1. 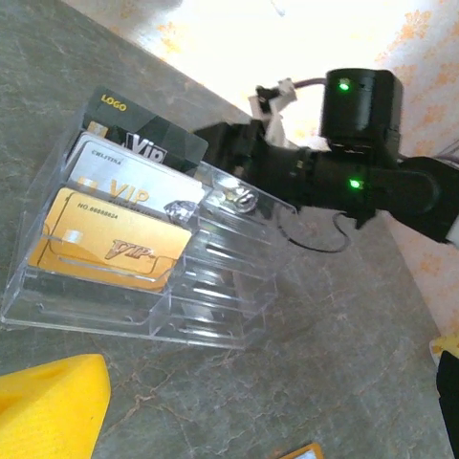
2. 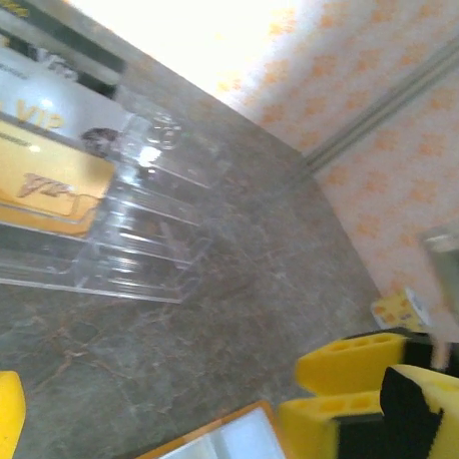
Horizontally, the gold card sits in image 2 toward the left.
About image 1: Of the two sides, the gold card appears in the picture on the left.
